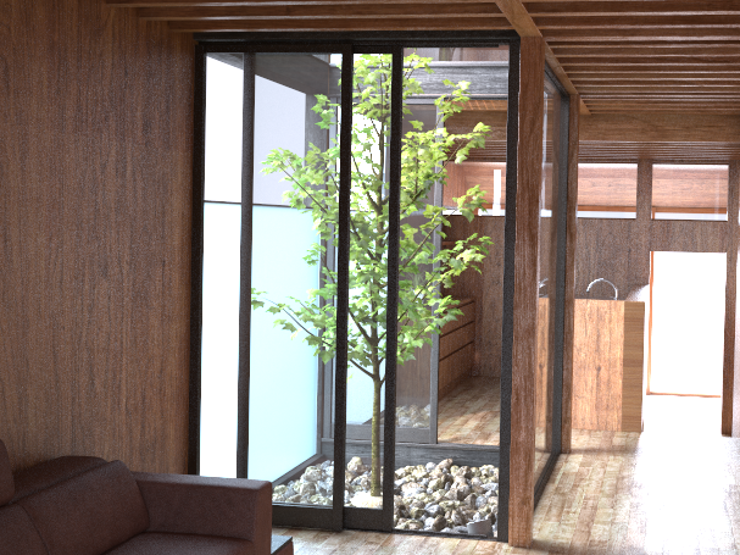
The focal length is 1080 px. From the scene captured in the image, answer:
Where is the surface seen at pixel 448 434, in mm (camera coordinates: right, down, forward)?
(541, 1084, 7464)

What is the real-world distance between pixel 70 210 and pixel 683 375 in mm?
9195

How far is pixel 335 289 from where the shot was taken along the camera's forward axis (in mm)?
5083

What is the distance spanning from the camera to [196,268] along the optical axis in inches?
207

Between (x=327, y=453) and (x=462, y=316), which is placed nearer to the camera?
(x=327, y=453)

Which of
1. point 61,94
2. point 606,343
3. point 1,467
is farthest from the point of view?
point 606,343

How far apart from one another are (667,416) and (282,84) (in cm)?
694

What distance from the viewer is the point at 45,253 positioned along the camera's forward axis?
13.3ft

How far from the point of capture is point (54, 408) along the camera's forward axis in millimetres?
4157

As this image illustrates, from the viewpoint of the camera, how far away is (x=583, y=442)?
7.23 meters

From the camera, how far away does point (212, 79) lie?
5.20m

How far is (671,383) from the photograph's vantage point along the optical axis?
12045mm

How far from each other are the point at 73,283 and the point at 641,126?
4941 mm

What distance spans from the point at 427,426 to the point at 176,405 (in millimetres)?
2385

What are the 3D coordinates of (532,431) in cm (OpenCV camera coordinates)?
(73, 69, 483)

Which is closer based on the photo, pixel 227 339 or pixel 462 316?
pixel 227 339

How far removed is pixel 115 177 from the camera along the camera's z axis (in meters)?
4.53

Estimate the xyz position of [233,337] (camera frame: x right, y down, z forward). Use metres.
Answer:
(-0.64, 0.28, 5.23)

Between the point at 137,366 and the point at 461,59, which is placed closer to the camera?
the point at 137,366

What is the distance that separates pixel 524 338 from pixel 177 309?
162 centimetres

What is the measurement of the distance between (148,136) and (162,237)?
1.53 feet

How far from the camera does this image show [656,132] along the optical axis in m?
7.86

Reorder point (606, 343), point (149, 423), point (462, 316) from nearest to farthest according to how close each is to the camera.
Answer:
point (149, 423)
point (606, 343)
point (462, 316)
